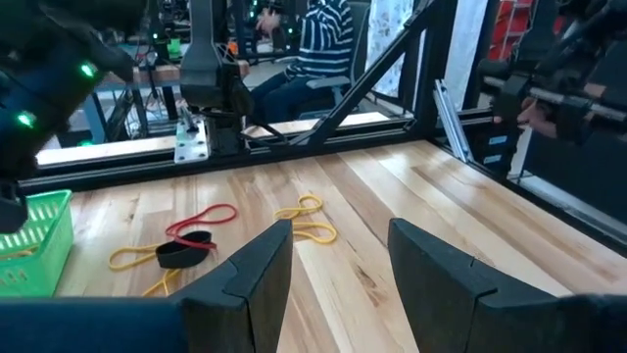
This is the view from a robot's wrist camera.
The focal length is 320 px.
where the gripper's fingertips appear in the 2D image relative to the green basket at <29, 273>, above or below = above
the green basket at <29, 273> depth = 260 mm
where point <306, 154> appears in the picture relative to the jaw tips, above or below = above
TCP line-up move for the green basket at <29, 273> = 247 mm to the left, 106 mm down
